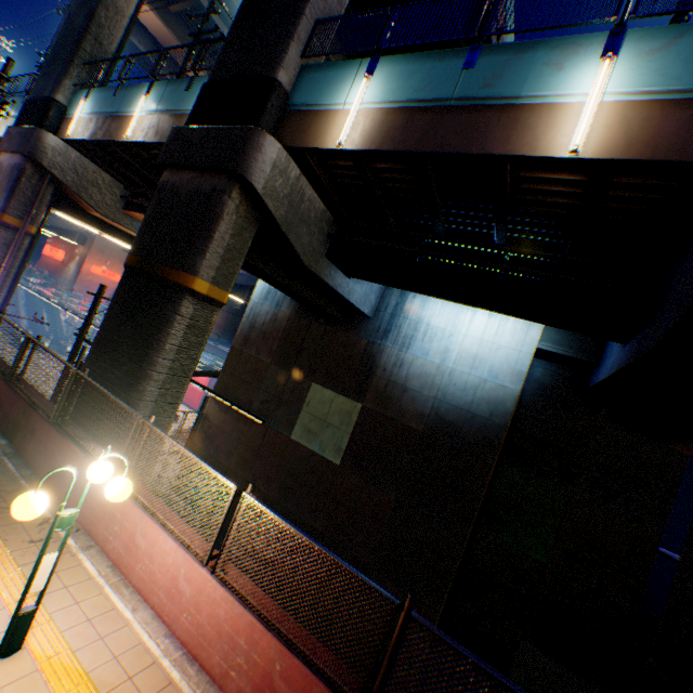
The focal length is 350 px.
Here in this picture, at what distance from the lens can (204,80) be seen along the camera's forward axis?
469 inches

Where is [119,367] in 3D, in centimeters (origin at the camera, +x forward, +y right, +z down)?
(936, -613, 57)

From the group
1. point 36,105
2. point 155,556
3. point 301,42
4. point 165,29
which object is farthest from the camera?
point 165,29

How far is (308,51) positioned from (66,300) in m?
50.3

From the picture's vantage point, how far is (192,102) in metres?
11.9

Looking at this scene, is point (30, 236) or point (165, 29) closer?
point (30, 236)

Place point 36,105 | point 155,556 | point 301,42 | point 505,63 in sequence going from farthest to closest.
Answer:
1. point 36,105
2. point 301,42
3. point 505,63
4. point 155,556

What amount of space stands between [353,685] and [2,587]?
472cm

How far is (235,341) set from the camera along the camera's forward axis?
20641 mm

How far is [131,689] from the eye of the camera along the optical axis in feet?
13.2

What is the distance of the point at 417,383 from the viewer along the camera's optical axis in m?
15.4

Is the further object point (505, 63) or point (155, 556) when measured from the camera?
point (505, 63)

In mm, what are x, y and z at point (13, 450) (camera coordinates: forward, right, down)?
(7504, -7211, 2263)

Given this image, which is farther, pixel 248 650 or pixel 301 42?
pixel 301 42

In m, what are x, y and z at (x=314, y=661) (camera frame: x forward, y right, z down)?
(3.91, -0.36, 3.55)

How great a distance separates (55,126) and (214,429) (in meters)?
16.6

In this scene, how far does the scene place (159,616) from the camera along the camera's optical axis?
4.99 m

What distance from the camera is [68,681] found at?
3.85 m

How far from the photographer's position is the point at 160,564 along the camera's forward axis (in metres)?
5.19

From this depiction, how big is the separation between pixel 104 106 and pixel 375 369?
16.4m

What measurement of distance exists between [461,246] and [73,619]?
11.0 meters

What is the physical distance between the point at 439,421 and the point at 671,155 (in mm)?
11138

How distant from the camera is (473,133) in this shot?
23.4 feet
